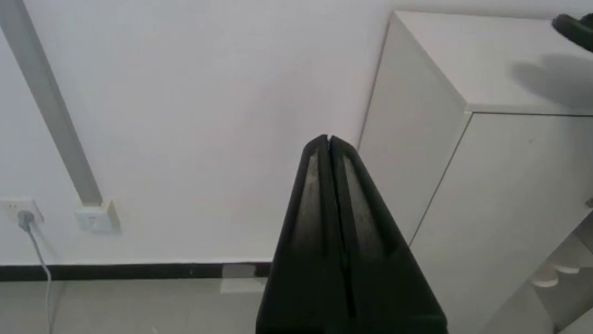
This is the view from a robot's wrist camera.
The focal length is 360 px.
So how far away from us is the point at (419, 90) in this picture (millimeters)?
392 mm
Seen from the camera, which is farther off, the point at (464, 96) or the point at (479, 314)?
the point at (479, 314)
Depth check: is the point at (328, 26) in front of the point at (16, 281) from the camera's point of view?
yes
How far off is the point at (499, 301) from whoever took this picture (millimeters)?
554 mm
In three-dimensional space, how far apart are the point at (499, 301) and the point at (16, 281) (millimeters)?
996 mm
